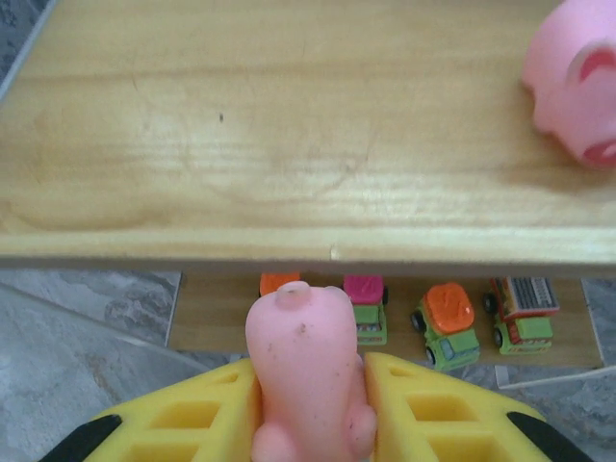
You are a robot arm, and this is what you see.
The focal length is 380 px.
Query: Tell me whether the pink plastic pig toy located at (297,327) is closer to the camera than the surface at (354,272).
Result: yes
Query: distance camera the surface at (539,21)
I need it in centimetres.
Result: 13.3 cm
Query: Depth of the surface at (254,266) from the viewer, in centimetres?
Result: 10.4 cm
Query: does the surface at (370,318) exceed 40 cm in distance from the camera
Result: no
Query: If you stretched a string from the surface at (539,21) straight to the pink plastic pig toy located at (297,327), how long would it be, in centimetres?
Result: 13.8 cm
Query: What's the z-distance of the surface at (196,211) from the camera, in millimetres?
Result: 108 mm
